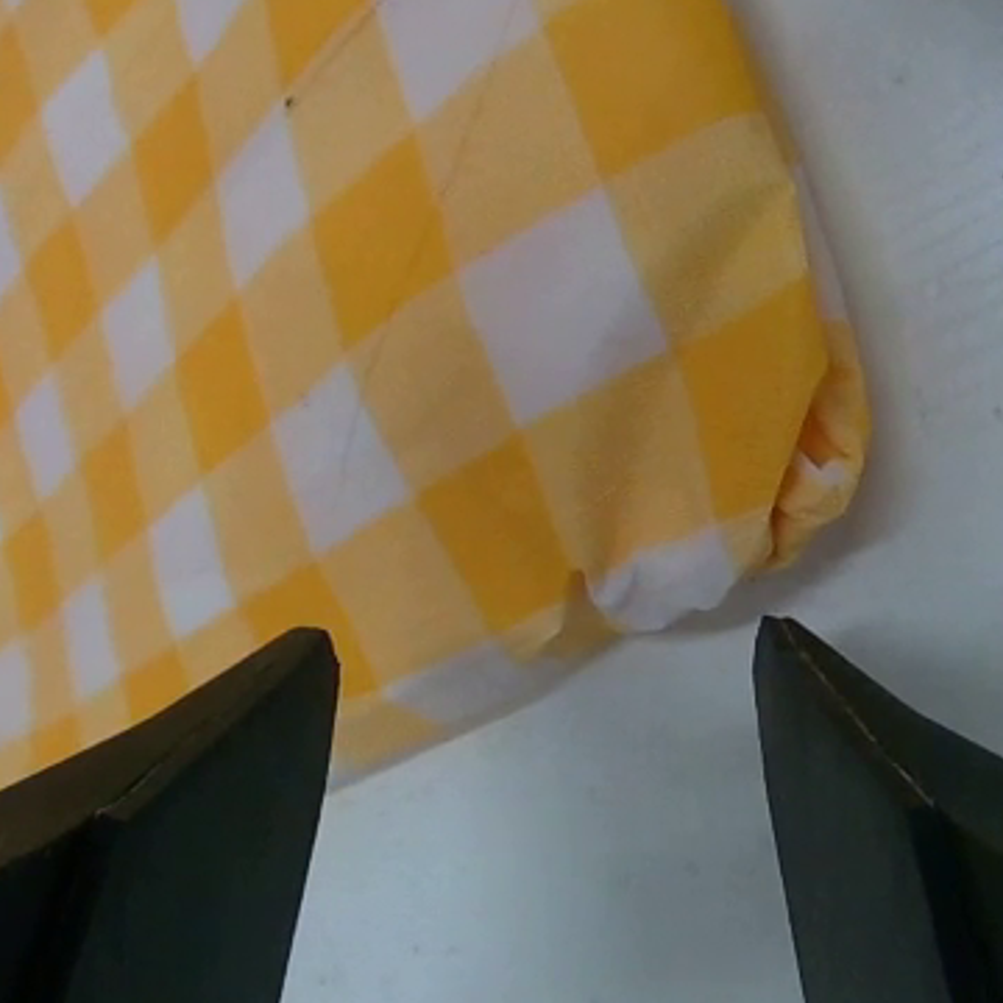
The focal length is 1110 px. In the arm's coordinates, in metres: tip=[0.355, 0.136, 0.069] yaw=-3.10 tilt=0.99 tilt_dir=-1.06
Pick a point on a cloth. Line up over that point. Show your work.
Cloth: at (238, 232)
Going straight down, the gripper lands at: (640, 623)
Offset right in the picture ≈ -0.087 m
Offset up in the picture ≈ 0.071 m
Picture right, in the arm's axes = (cos(yaw), sin(yaw)) = (cos(-3.10), sin(-3.10)) = (-0.999, -0.042)
Picture up, in the arm's axes = (-sin(yaw), cos(yaw)) = (0.042, -0.999)
Move = offset right × picture right + offset up × picture up = -0.087 × (-0.999, -0.042) + 0.071 × (0.042, -0.999) = (0.090, -0.067) m
New position = tip + move = (0.355, 0.136) + (0.090, -0.067) = (0.445, 0.069) m
Length of the move = √(0.090² + (-0.067)²) = 0.112 m
Lined up before the move (within 0.02 m)? 0.112 ≥ 0.02, so no
